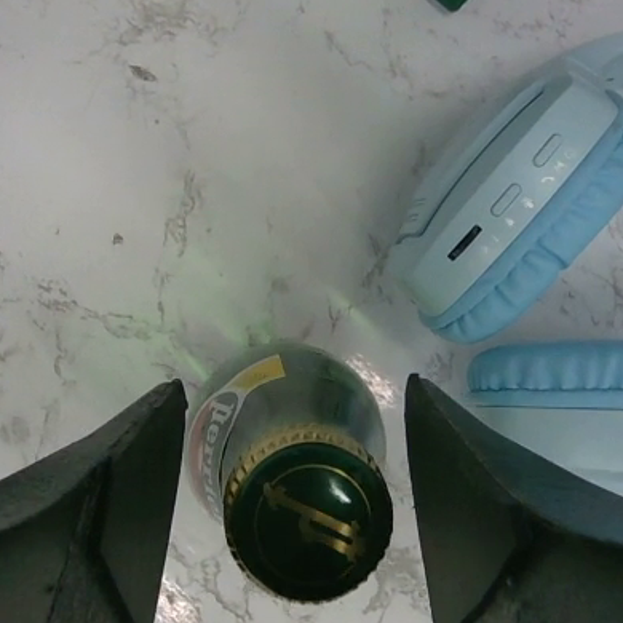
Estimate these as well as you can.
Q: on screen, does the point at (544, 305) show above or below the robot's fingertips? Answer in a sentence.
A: The point at (544, 305) appears above the robot's fingertips in the image.
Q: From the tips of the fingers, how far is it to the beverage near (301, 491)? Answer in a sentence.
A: Measured from the fingertips, the beverage near (301, 491) is 0.053 metres away.
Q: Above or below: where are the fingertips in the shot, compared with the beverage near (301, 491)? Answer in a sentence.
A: The fingertips appear above the beverage near (301, 491) in the shot.
